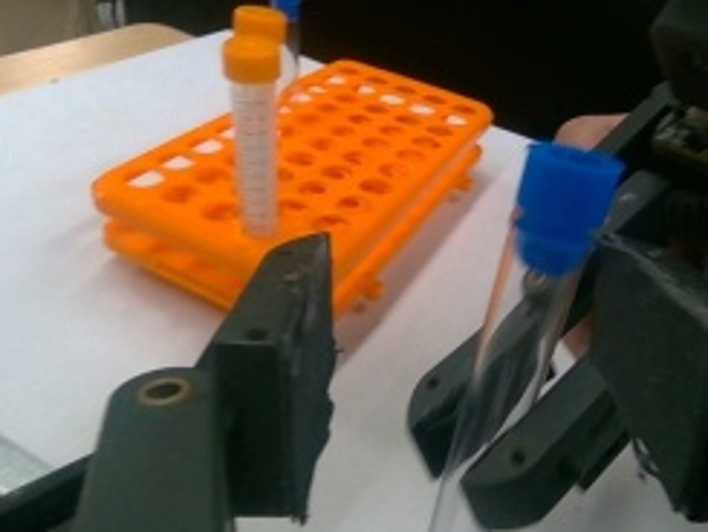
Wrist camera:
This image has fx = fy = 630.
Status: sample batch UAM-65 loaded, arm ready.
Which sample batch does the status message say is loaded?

UAM-65

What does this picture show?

Dark robotic gripper parts are in the foreground near a clear tube with a blue cap, with an orange rack and orange-capped tubes behind them on a white surface.

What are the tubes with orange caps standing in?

An orange rack

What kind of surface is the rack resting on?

A flat white surface

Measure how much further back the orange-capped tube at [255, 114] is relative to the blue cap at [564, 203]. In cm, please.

13.7 centimetres

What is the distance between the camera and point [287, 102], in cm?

39.6 centimetres

